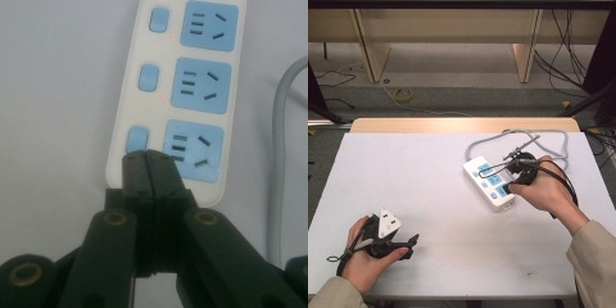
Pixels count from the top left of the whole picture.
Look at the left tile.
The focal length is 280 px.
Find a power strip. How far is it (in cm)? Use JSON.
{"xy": [182, 97], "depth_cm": 17.3}
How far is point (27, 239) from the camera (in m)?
0.191
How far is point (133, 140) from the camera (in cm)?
16.9
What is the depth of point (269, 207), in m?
0.185
